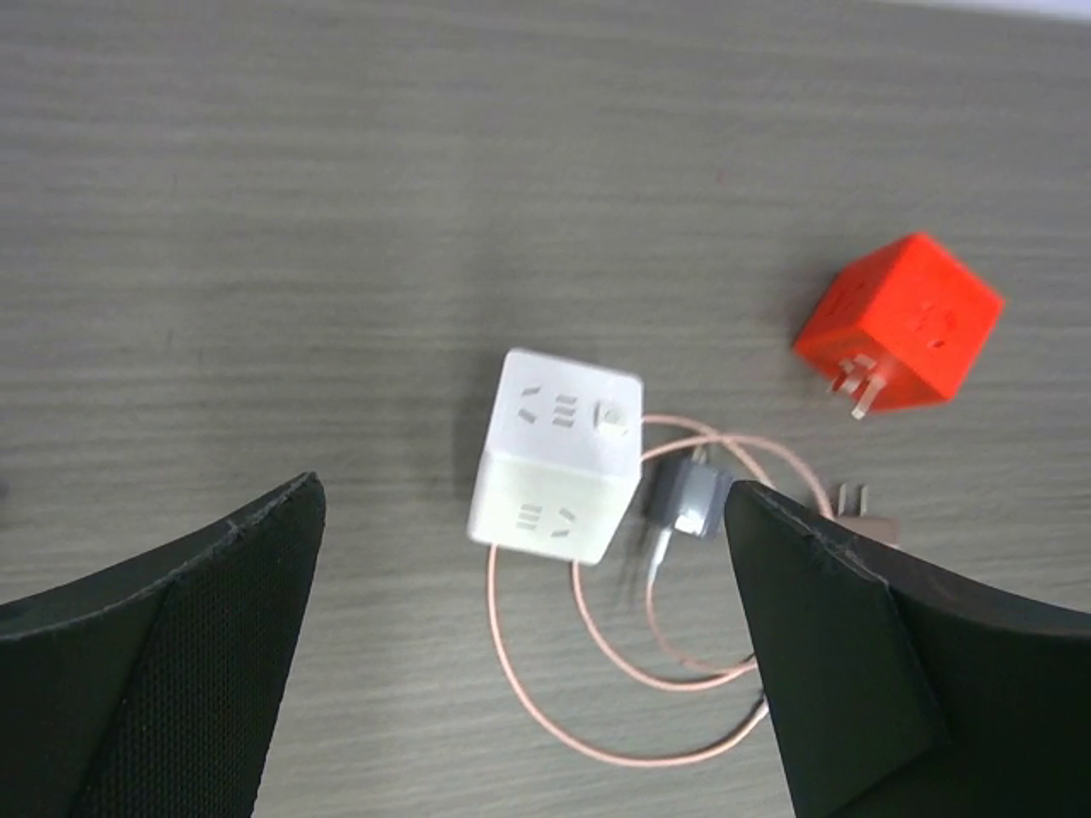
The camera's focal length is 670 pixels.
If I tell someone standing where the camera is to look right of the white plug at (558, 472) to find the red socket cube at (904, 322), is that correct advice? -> yes
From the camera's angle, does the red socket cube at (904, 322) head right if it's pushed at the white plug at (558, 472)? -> no
